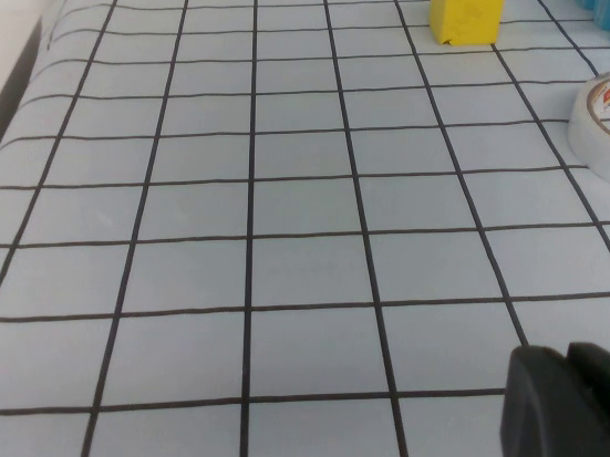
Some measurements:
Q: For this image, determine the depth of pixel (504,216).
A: Approximately 30.1 cm.
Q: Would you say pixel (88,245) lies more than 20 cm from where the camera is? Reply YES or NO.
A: YES.
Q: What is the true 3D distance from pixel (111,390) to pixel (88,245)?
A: Around 8.0 cm, point to point.
